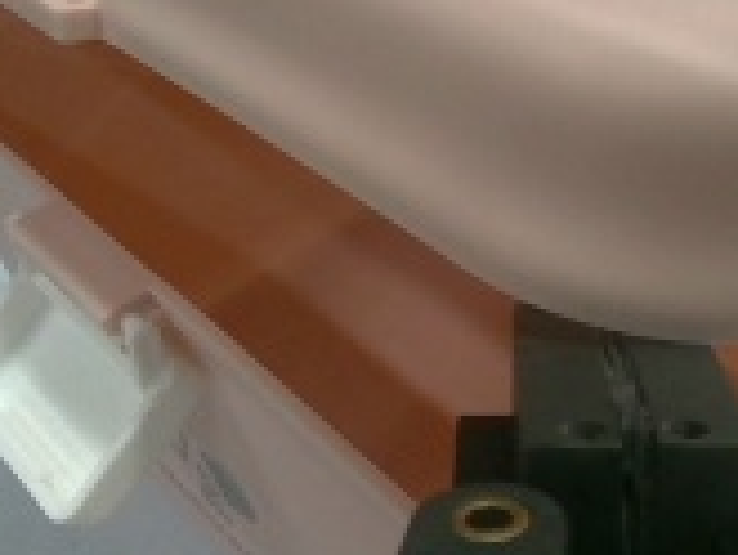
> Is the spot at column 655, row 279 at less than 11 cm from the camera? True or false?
true
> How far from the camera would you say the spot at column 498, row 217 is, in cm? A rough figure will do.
approximately 8 cm
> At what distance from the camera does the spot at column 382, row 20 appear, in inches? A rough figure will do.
approximately 3 in
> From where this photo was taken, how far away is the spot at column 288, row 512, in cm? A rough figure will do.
approximately 18 cm
